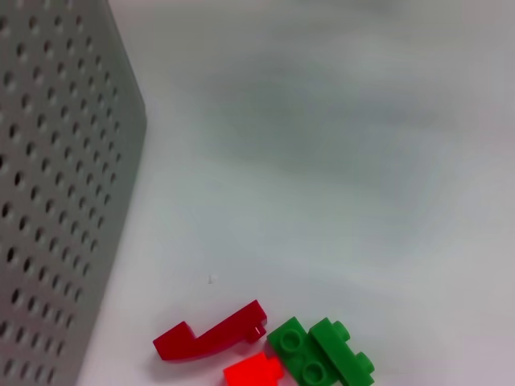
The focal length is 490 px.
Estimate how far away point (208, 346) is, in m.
0.21
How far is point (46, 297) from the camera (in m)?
0.17
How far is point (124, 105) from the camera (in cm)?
21.9
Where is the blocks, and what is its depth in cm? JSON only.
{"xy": [211, 333], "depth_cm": 21.0}
